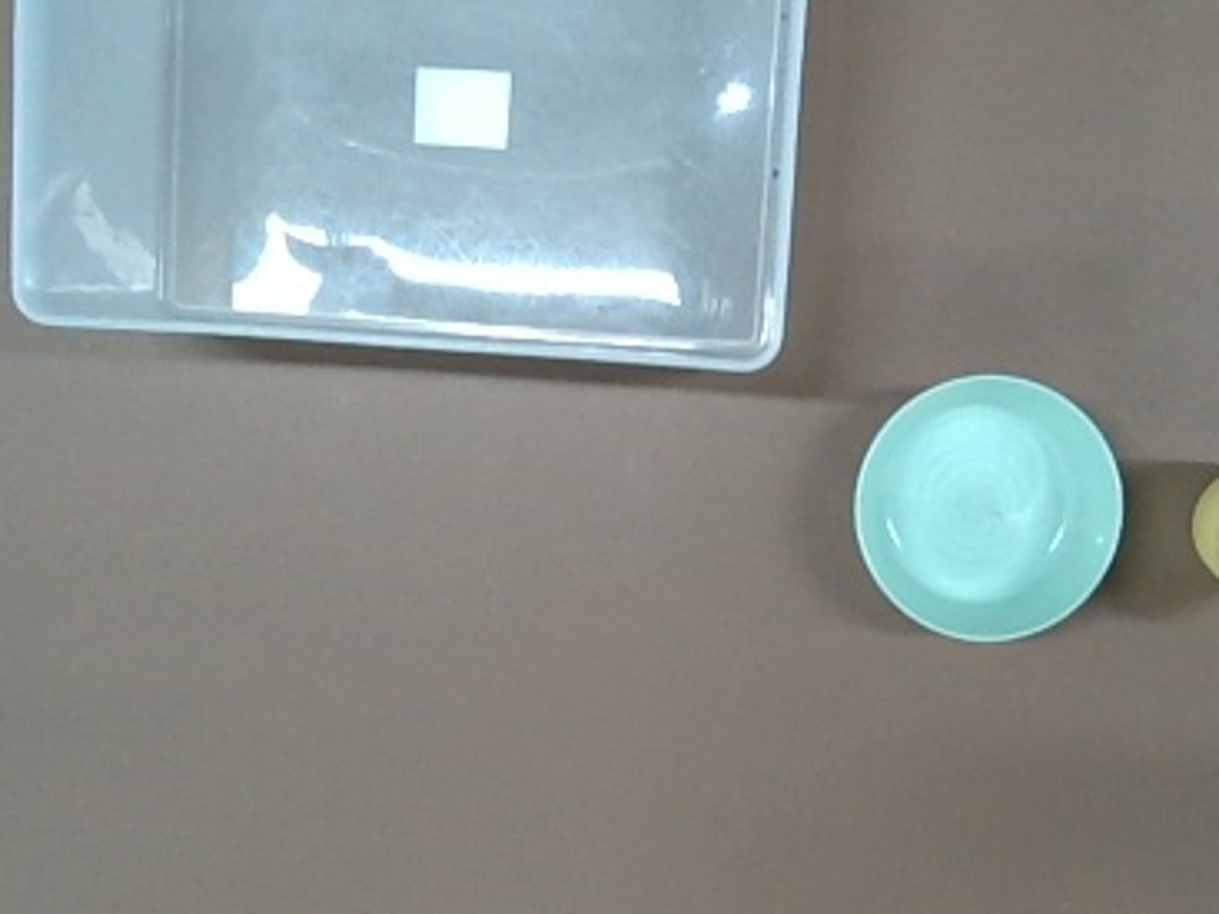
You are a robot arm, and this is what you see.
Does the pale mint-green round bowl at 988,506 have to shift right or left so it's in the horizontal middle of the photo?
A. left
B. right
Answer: A. left
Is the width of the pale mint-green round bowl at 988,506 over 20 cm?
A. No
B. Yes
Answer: A. No
